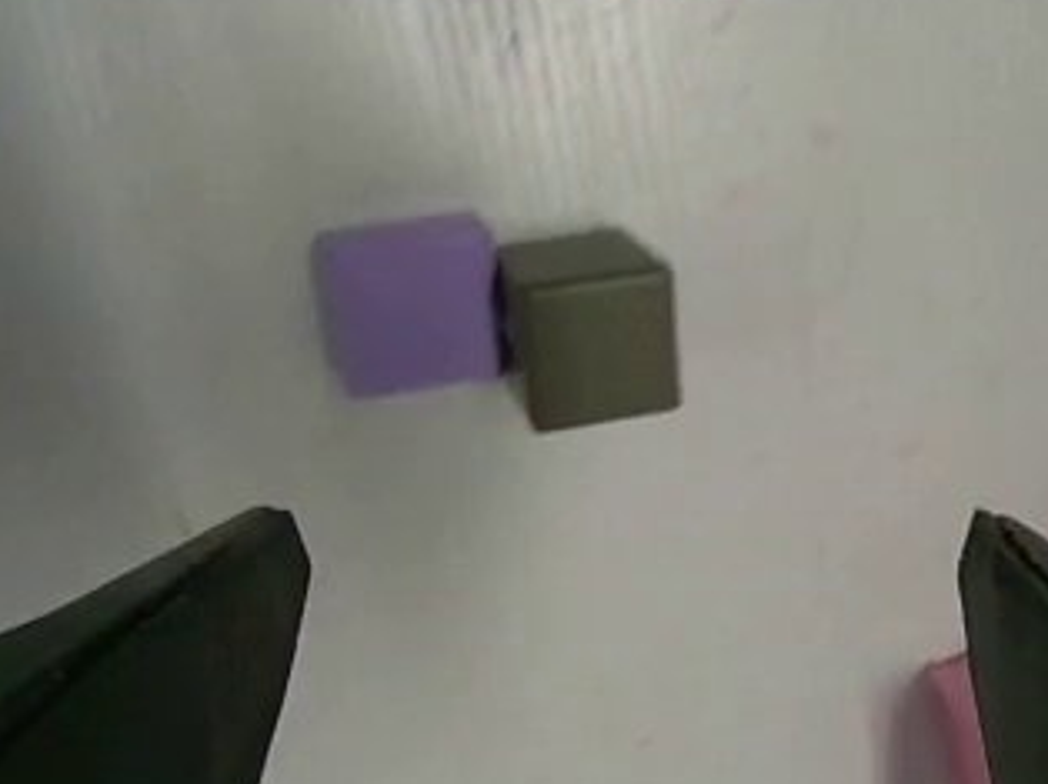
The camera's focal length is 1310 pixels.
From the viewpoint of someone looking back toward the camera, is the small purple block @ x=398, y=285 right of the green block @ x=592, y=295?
Yes.
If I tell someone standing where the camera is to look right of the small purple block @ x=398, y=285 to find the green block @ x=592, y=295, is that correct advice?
Yes.
